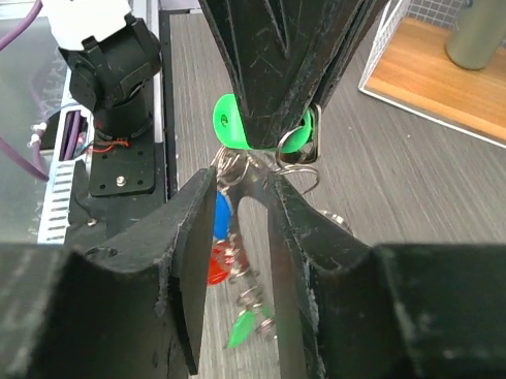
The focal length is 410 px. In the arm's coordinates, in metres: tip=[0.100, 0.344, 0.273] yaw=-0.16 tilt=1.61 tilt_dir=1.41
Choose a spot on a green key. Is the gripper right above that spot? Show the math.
Green key: at (228, 127)
Spot straight below the gripper: (238, 357)
Offset right in the image: about -0.005 m
Offset up in the image: about 0.025 m
Image right, in the arm's axes = (cos(yaw), sin(yaw)) = (cos(-0.16), sin(-0.16)) = (0.987, -0.159)
Image up, in the arm's axes = (-sin(yaw), cos(yaw)) = (0.159, 0.987)
Move = offset right * image right + offset up * image up = -0.005 * (0.987, -0.159) + 0.025 * (0.159, 0.987) = (-0.001, 0.025) m
Goal = tip + move = (0.100, 0.344) + (-0.001, 0.025) = (0.099, 0.369) m
Length of the move = sqrt((-0.001)^2 + 0.025^2) = 0.025 m
Lined up (within 0.02 m)? 0.025 >= 0.02, so no
